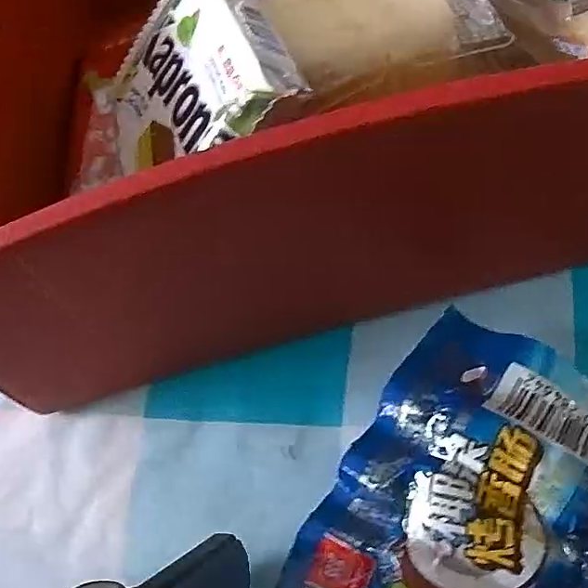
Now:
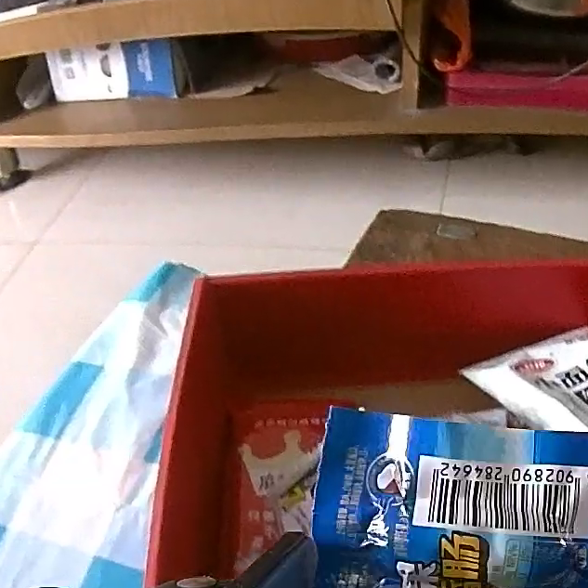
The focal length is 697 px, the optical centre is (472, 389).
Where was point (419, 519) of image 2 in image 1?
moved
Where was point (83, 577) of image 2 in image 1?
out of view
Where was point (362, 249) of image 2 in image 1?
out of view
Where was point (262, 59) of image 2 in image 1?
out of view
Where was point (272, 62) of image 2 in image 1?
out of view
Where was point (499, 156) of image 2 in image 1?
out of view
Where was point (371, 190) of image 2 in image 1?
out of view
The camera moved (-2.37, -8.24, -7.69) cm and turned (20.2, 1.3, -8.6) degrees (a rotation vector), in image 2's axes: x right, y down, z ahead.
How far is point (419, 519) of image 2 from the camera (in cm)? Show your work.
Same point in image 1: it moved, so can't triangulate
Estimated depth ≈ 13.6 cm
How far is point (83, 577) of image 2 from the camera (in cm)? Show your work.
Same point in image 1: out of view, so can't triangulate
Estimated depth ≈ 26.6 cm
